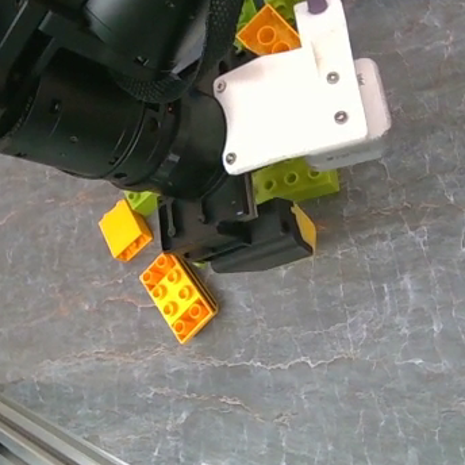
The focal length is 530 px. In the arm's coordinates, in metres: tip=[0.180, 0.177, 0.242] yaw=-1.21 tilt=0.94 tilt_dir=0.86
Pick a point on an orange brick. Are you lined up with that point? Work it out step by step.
Orange brick: pixel (177, 296)
Where the gripper would land if lowered vertically: (455, 416)
Offset right in the picture ≈ -0.163 m
Offset up in the picture ≈ 0.078 m
Picture right, in the arm's axes = (cos(yaw), sin(yaw)) = (cos(-1.21), sin(-1.21)) = (0.353, -0.936)
Picture up, in the arm's axes = (-sin(yaw), cos(yaw)) = (0.936, 0.353)
Move = offset right × picture right + offset up × picture up = -0.163 × (0.353, -0.936) + 0.078 × (0.936, 0.353) = (0.015, 0.180) m
Target = tip + move = (0.180, 0.177) + (0.015, 0.180) = (0.195, 0.357) m
Distance to move = √(0.015² + 0.180²) = 0.181 m
Lined up (within 0.02 m)? 0.181 ≥ 0.02, so no
